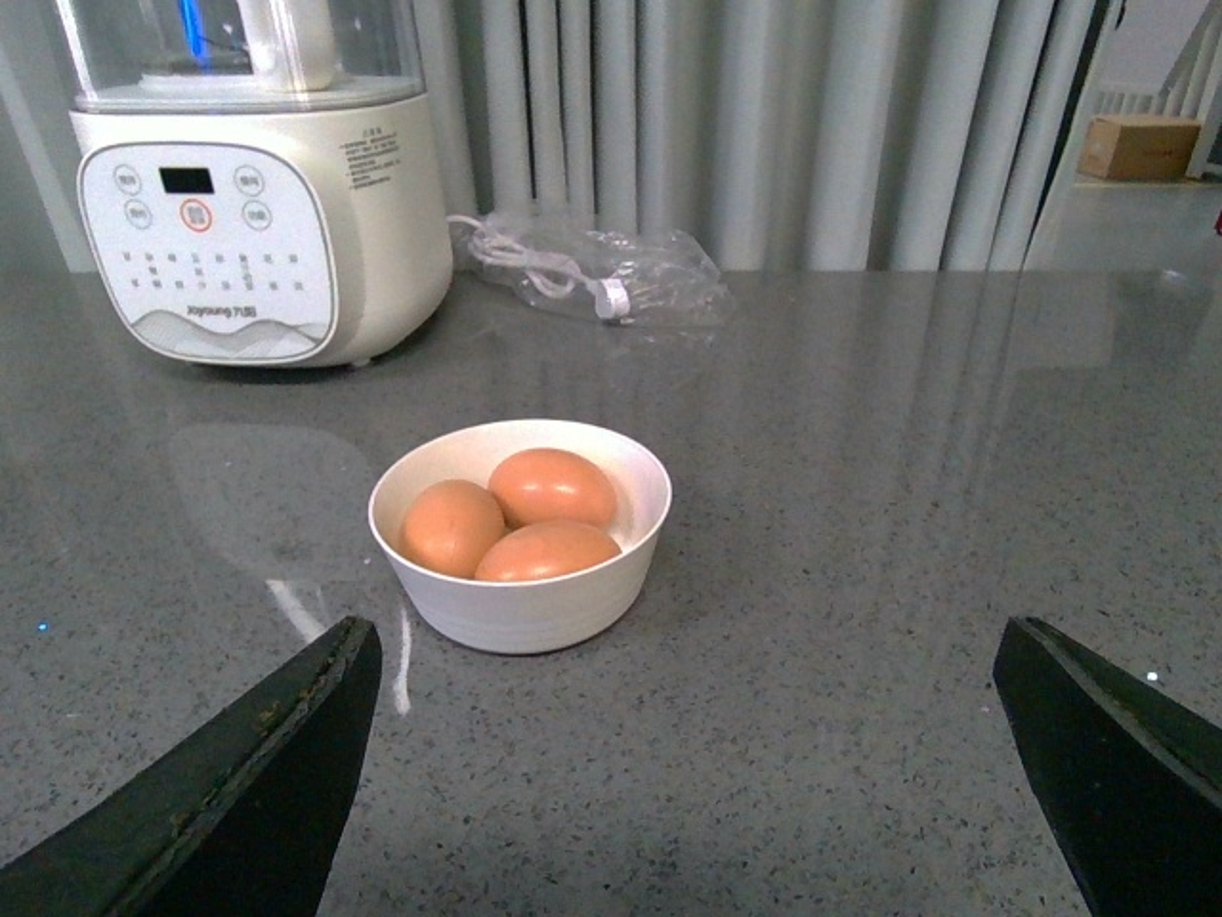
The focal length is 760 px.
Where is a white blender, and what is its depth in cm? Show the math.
Location: (260, 180)
Edges: (81, 195), (436, 156)
Apparent size = √((436 − 81)² + (195 − 156)²) = 357 px
Actual size ≈ 21.4 cm
Distance = focal length × actual size / apparent size = 760 × 21.4 / 357 = 45.6 cm
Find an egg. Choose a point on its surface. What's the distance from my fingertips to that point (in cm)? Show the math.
Where the fingertips would meet: pixel (672, 638), depth ≈ 10.0 cm
Egg: pixel (554, 549), depth ≈ 27.3 cm
Forward = object depth − fingertip depth = 27.3 − 10.0 = 17.3 cm
Right of the fingertips ≈ -2.9 cm
Down from the fingertips ≈ 0.7 cm
Straight-line distance = √(forward² + right² + down²) = √(17.3² + (-2.9)² + 0.7²) = 17.6 cm
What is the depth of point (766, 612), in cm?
30.7
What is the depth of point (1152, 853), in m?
0.08
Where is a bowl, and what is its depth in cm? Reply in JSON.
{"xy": [545, 616], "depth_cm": 26.6}
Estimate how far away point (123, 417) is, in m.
0.47
